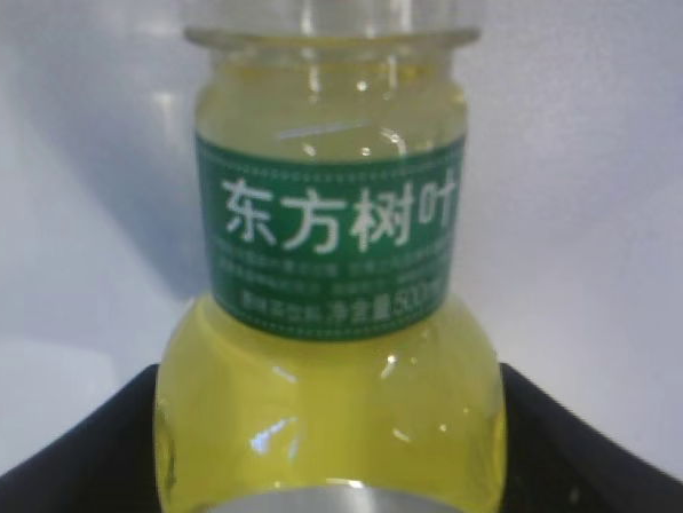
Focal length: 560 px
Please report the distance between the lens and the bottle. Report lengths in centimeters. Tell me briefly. Around 8.1 centimetres.
